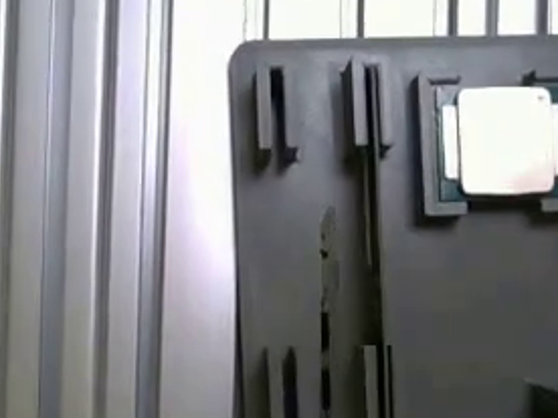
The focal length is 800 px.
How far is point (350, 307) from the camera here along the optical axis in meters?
0.317

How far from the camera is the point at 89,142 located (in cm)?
32.5

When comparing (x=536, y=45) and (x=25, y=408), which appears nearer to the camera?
(x=25, y=408)

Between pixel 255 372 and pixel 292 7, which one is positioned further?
pixel 292 7

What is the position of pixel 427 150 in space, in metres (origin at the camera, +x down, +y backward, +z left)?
(-0.022, -0.319, -0.058)

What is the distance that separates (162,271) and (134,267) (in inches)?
0.45

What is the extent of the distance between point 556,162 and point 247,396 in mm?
153

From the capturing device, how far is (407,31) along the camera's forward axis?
342 mm

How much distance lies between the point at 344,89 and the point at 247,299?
0.093 meters

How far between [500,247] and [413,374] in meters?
0.063

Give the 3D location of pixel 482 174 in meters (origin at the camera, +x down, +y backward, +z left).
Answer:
(-0.013, -0.316, -0.079)

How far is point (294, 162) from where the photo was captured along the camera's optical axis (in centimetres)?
32.5

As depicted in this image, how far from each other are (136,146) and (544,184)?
0.534ft

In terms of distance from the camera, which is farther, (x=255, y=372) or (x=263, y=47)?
(x=263, y=47)

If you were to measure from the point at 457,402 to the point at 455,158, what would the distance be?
0.320ft

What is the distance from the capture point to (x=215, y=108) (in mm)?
331

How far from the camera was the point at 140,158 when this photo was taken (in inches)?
12.85

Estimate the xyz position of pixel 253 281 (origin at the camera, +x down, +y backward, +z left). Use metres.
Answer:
(0.029, -0.317, 0.010)

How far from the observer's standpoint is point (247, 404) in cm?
30.8

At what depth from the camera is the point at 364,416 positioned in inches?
12.18

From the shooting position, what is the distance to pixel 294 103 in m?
0.328
